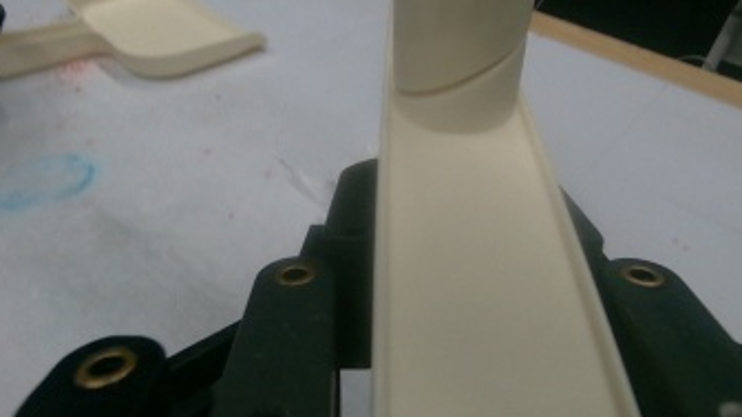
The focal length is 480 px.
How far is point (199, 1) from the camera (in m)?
0.452
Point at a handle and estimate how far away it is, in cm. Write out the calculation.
Pixel: (5, 56)
Edges: (28, 30), (35, 70)
Size in the image = √((35 − 28)² + (70 − 30)²) = 41 px
Physical size ≈ 2.7 cm
Distance from the camera = focal length × physical size ÷ size in the image = 480 × 2.7 ÷ 41 = 31.6 cm
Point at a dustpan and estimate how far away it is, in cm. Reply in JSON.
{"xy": [142, 25], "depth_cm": 40.7}
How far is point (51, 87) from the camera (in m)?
0.329
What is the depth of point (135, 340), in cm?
6.4
